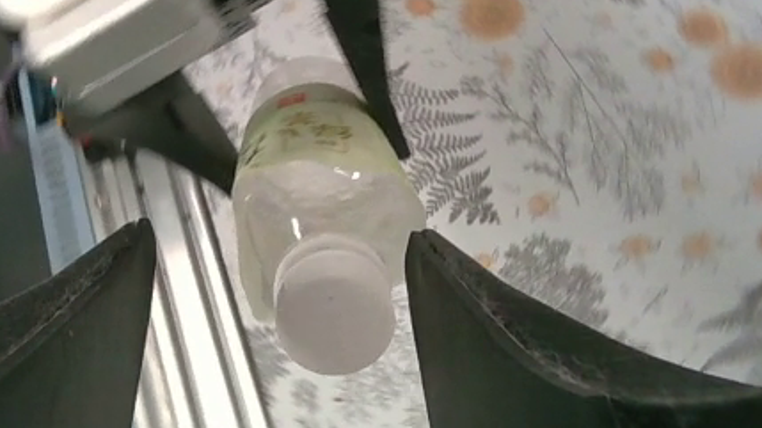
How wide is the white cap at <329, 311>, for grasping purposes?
2.9 centimeters
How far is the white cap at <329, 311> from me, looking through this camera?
17.0 centimeters
